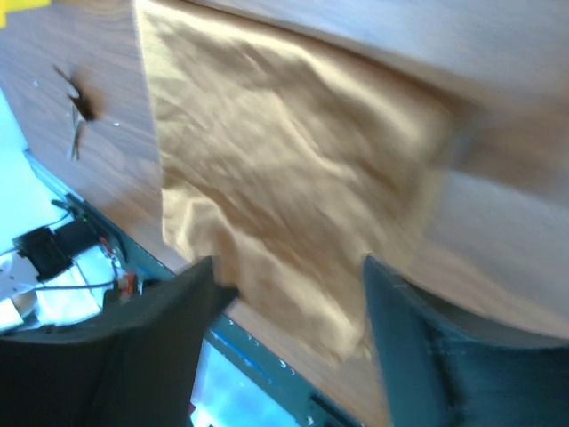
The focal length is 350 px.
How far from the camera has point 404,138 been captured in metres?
0.184

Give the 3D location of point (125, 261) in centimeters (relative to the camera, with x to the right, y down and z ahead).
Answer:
(-31.3, 8.1, 65.7)

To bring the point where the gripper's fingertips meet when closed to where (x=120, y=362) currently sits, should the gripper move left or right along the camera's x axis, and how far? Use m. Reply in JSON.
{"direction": "left", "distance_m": 0.031}

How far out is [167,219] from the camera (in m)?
0.387

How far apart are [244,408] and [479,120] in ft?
2.104

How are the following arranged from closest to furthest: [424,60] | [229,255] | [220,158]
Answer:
[424,60] → [220,158] → [229,255]

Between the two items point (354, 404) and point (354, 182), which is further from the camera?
point (354, 404)

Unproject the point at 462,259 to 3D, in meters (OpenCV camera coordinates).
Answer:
(0.098, 0.023, 0.198)

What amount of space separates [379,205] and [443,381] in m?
0.154

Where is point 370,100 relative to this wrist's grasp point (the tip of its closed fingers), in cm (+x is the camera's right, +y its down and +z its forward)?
(4.3, -8.1, 3.7)

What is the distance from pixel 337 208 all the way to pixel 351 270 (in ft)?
0.173

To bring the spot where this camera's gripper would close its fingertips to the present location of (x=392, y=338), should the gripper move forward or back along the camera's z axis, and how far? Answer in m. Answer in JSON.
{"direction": "back", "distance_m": 0.047}

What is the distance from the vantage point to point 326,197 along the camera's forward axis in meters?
0.241

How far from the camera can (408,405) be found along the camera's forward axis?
8.9cm

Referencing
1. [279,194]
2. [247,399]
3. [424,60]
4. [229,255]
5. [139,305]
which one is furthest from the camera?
[247,399]

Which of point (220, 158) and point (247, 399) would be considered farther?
point (247, 399)

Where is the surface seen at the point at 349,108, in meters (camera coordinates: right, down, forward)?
(0.033, -0.062, 0.196)

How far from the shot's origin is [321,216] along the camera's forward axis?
25.4 centimetres

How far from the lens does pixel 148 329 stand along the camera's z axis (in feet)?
0.254

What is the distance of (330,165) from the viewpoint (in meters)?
0.225

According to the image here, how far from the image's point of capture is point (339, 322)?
30.6cm

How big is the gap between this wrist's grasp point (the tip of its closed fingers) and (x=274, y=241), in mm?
161

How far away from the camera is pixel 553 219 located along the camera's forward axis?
6.21 inches

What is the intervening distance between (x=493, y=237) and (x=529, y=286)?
3.2 cm

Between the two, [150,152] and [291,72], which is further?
[150,152]

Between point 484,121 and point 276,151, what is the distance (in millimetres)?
136

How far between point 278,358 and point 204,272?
13.68 inches
